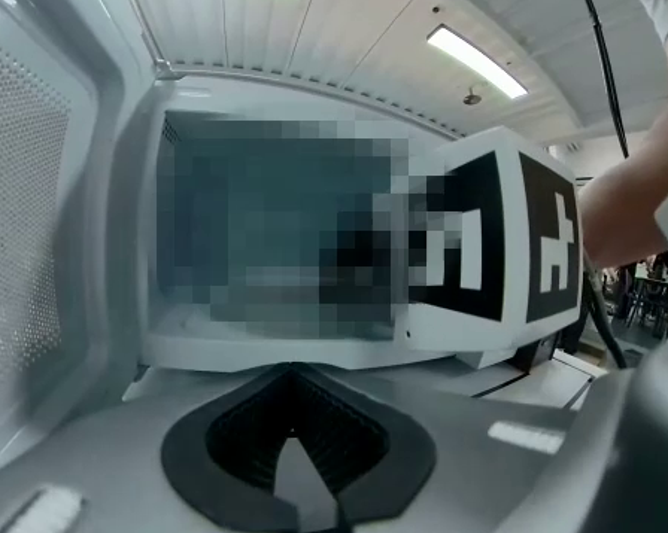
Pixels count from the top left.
<question>How far is the spot at column 285, row 338 from me, looking through this camera?</question>
<answer>7.1 inches</answer>
<question>Is the spot at column 345, row 130 at a shallower depth than the spot at column 145, row 182? True or false?</question>
<answer>False</answer>
<question>How far is it from the spot at column 170, row 326 over to the spot at column 145, row 182?</question>
<answer>4.5 inches</answer>
<question>Compare the spot at column 225, row 119 with the spot at column 403, row 407: which one is closer to the camera?</question>
<answer>The spot at column 403, row 407</answer>
<question>Estimate how far from the lens the spot at column 139, row 256 is.</question>
<answer>4.8 inches</answer>
<question>How far is the spot at column 170, row 326 from me, looking through this camera?</question>
<answer>5.9 inches</answer>
<question>Work out how far the spot at column 403, row 407 is from the spot at column 345, row 130.</question>
<answer>7.4 inches</answer>
<question>how far between the spot at column 139, row 256 and the spot at column 285, row 338</question>
<answer>5.1 inches</answer>
